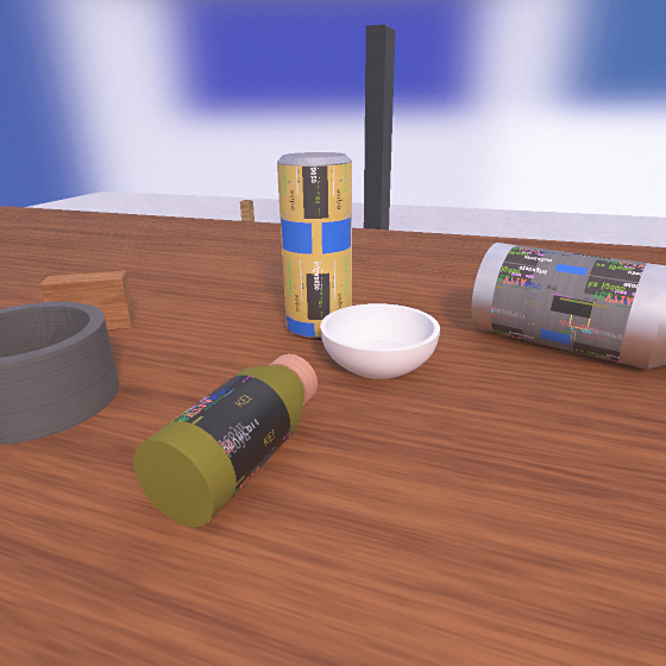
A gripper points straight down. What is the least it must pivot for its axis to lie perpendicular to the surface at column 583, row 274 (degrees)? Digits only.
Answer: 36
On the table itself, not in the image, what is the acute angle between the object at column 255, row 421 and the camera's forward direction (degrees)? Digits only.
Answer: 27
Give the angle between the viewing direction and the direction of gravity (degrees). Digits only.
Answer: 66
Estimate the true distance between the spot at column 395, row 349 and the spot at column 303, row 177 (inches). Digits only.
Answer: 5.1
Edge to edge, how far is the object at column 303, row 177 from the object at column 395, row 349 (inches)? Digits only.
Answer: 0.4
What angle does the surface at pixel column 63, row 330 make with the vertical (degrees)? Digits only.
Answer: 0
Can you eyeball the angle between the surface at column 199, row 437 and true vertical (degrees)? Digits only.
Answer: 67
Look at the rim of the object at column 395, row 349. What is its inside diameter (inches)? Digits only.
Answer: 2.9
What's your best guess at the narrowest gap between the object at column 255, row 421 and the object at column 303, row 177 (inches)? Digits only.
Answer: 3.5
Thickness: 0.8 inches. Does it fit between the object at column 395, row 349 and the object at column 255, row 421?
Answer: Yes
